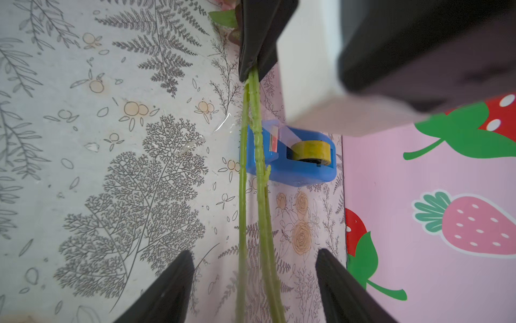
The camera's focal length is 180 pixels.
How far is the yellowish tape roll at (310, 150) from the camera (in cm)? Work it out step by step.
Real size ≈ 4.3 cm
Opposite edges: (291, 147), (330, 154)
Size in pixels = √((330 - 291)² + (154 - 147)²) = 40 px
Depth = focal length · real size / size in pixels = 180 · 4.3 / 40 = 19.4 cm
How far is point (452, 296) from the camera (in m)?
0.230
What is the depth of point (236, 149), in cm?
19.8
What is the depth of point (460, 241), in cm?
23.4
